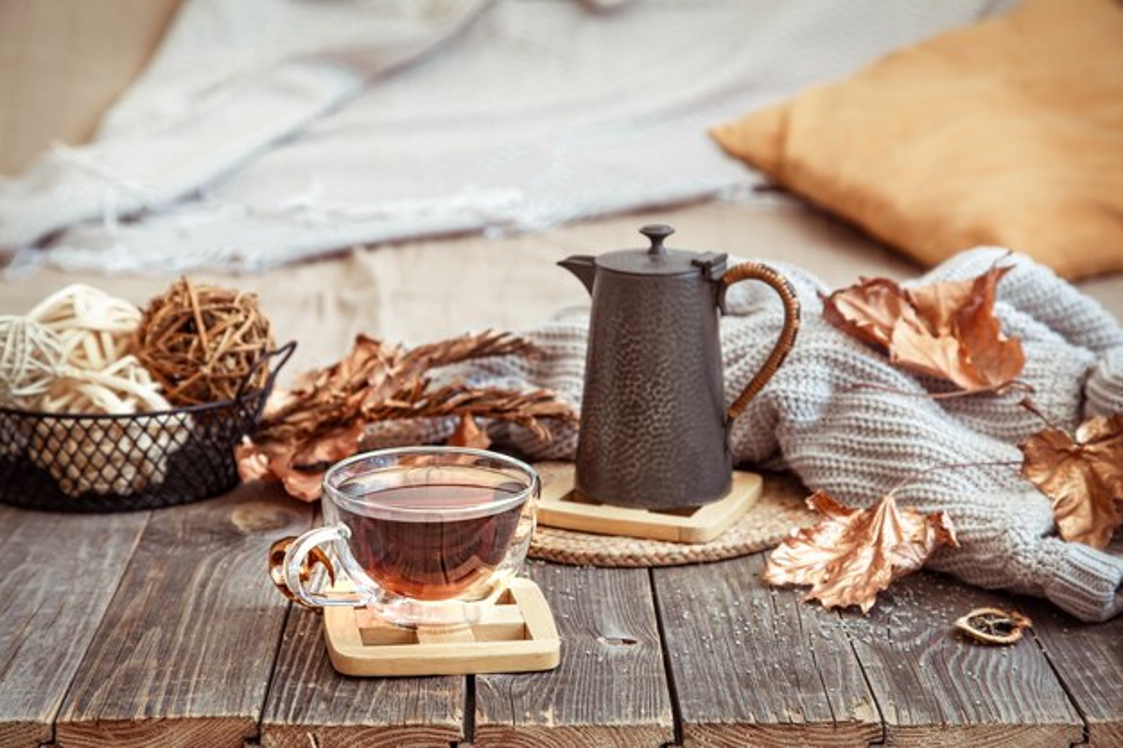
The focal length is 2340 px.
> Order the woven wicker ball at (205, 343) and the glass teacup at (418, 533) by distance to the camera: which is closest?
glass teacup
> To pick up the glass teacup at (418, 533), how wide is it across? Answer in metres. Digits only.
0.10
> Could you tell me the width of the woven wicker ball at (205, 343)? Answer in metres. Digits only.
0.09
